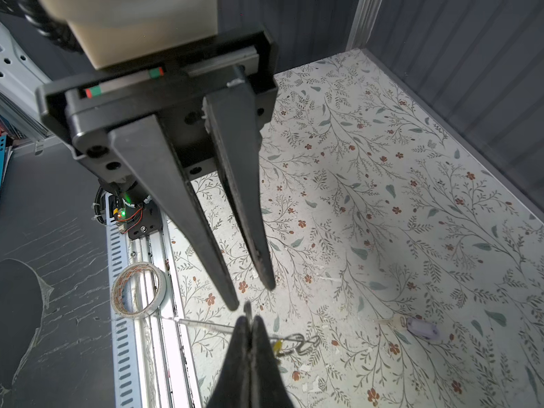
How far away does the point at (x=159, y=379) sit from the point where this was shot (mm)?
about 360 mm
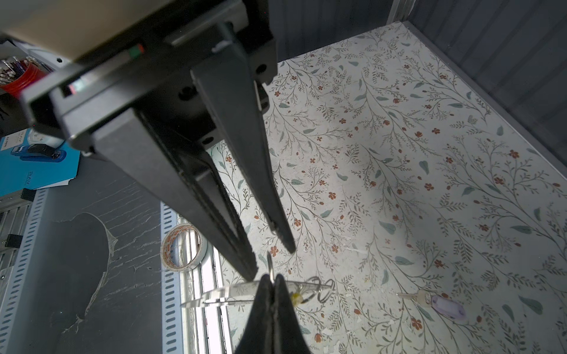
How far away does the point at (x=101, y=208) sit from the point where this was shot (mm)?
about 515 mm
